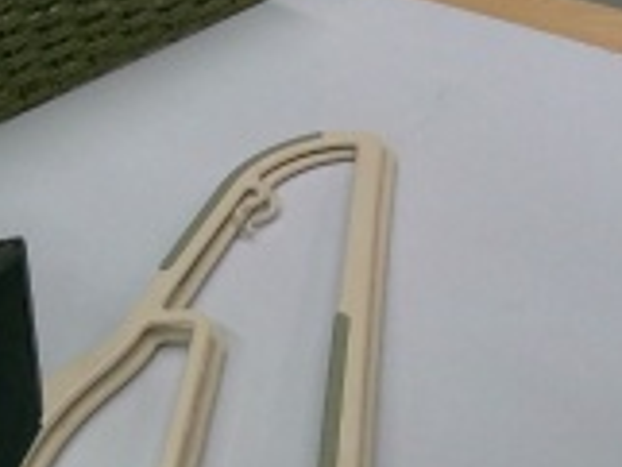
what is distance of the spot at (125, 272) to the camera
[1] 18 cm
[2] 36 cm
[2] 36 cm

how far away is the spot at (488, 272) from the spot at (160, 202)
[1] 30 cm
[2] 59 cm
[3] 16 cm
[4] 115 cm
[3] 16 cm

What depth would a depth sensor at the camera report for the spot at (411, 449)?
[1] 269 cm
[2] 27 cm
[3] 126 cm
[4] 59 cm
[2] 27 cm

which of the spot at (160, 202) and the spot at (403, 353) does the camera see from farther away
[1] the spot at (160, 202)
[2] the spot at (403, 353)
[1] the spot at (160, 202)

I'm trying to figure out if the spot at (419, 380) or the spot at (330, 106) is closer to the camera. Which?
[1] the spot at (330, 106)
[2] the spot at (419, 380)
[2] the spot at (419, 380)

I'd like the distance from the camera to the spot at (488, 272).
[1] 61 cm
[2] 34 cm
[2] 34 cm

